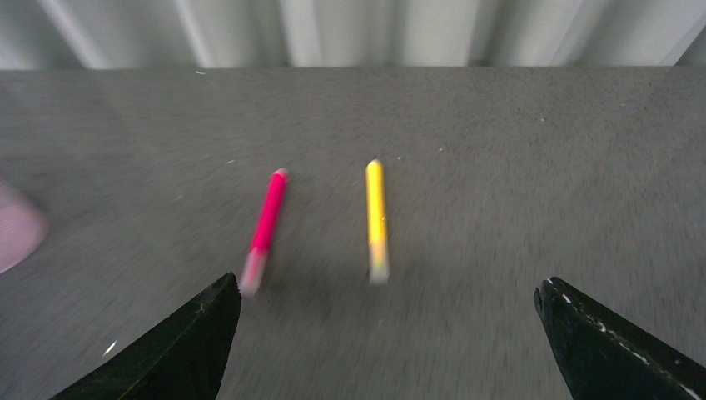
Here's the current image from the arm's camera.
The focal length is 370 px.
From the viewpoint of this photo, the pink pen is 0.324 meters away.
The off-center distance of the pink pen from the gripper centerline is 0.096 meters left.
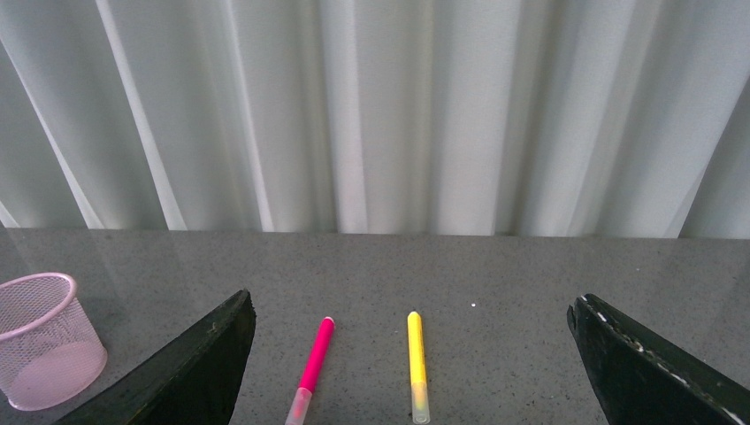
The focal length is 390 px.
From the viewpoint of this photo, the pink pen is 0.406 meters away.
The off-center distance of the pink pen from the gripper centerline is 0.069 meters left.
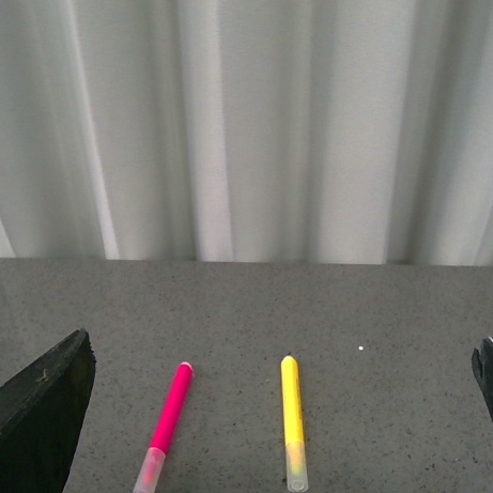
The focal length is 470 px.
From the viewpoint of this photo, the pink pen is 0.360 meters away.
The off-center distance of the pink pen from the gripper centerline is 0.077 meters left.
